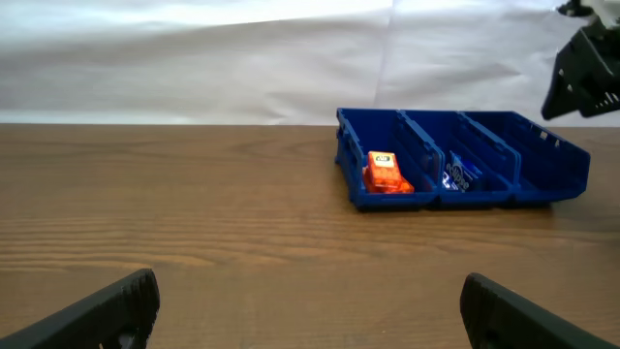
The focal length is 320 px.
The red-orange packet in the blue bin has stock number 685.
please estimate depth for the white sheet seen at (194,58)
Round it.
about 53 cm
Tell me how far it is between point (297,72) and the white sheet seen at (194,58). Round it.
about 18 cm
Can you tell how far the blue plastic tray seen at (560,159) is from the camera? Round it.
about 41 cm
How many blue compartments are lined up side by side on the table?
There are three blue compartments.
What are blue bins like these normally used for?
Storing and sorting small items
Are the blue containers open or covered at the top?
Open
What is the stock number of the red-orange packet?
Its stock number is 685.
